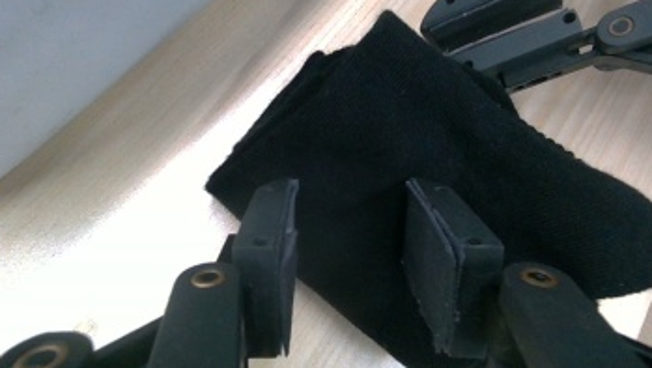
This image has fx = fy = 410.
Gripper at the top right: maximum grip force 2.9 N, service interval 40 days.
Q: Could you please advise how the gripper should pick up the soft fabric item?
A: Please pinch a fold of the fabric gently between the jaws and lift it slowly so that it doesn't slip.
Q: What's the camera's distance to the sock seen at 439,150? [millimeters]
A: 98 millimeters
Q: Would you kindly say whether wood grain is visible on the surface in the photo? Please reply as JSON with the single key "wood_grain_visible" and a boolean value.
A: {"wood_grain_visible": true}
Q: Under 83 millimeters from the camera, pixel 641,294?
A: no
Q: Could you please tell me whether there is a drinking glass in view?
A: No, there isn't.
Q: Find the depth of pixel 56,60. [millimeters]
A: 88 millimeters
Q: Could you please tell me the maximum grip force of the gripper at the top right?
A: The maximum grip force of that gripper is 2.9 N.
